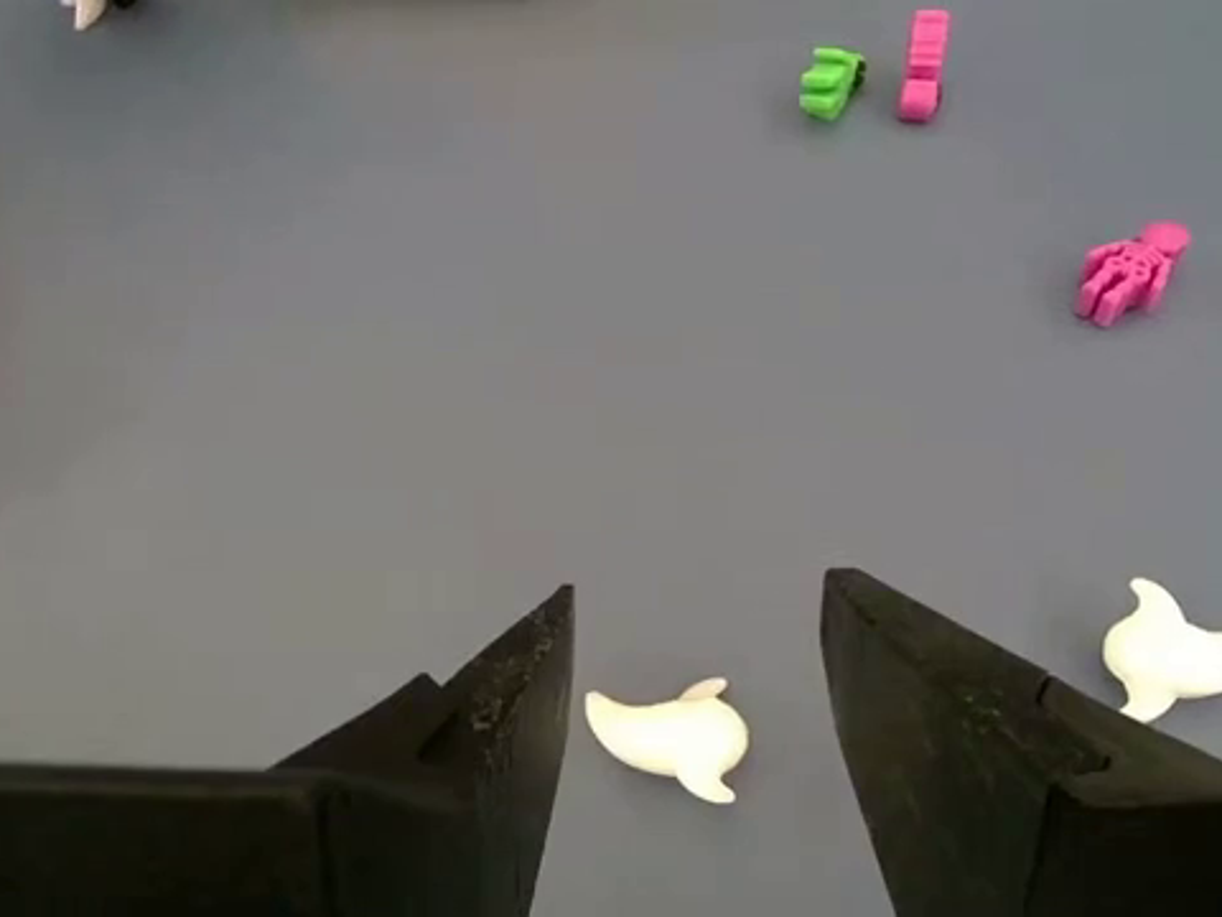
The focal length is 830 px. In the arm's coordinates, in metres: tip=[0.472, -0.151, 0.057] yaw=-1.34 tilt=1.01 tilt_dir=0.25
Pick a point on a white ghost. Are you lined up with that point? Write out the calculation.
White ghost: at (670, 739)
Going straight down, the gripper lands at: (666, 740)
Gap right in the image ≈ 0.001 m
Gap up in the image ≈ 0.000 m
Image right, in the arm's axes = (cos(yaw), sin(yaw)) = (cos(-1.34), sin(-1.34)) = (0.229, -0.973)
Image up, in the arm's axes = (-sin(yaw), cos(yaw)) = (0.973, 0.229)
Move = gap right * image right + gap up * image up = 0.001 * (0.229, -0.973) + 0.000 * (0.973, 0.229) = (0.000, -0.001) m
New position = tip + move = (0.472, -0.151) + (0.000, -0.001) = (0.472, -0.152) m
Length of the move = sqrt(0.000^2 + (-0.001)^2) = 0.001 m
Lined up (within 0.02 m)? 0.001 < 0.02, so yes
